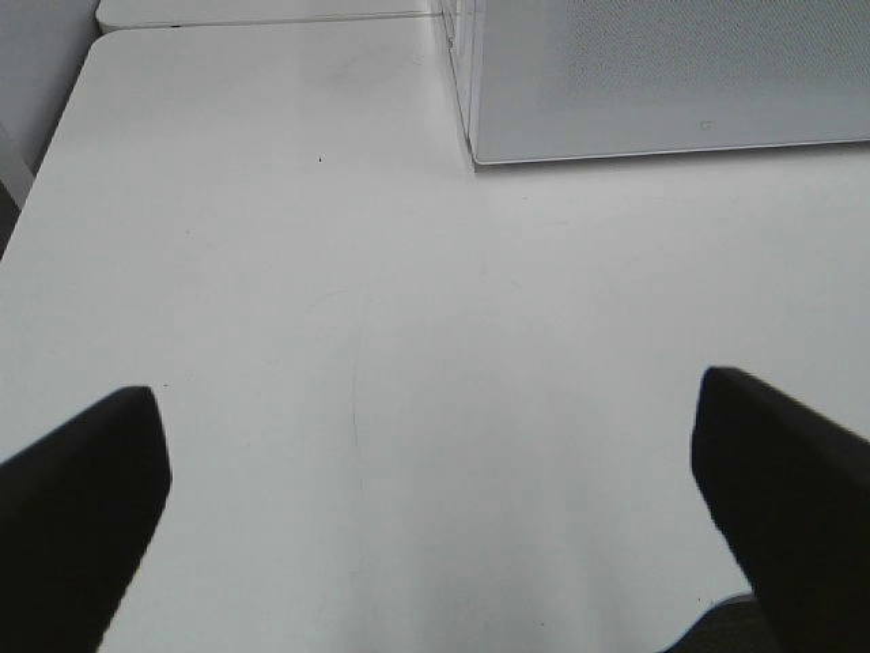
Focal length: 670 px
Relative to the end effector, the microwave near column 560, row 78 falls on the right.
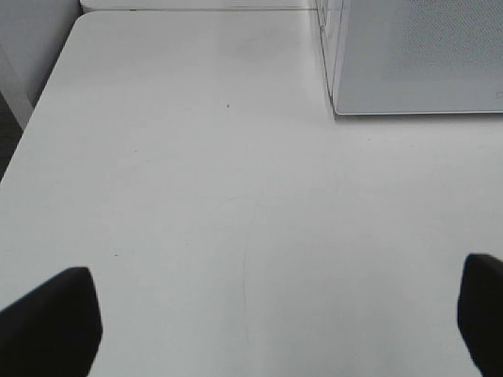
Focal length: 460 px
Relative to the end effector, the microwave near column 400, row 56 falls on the right.
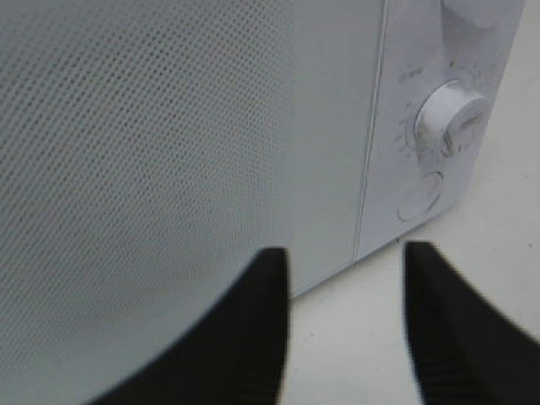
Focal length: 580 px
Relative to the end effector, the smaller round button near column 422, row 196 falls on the right.
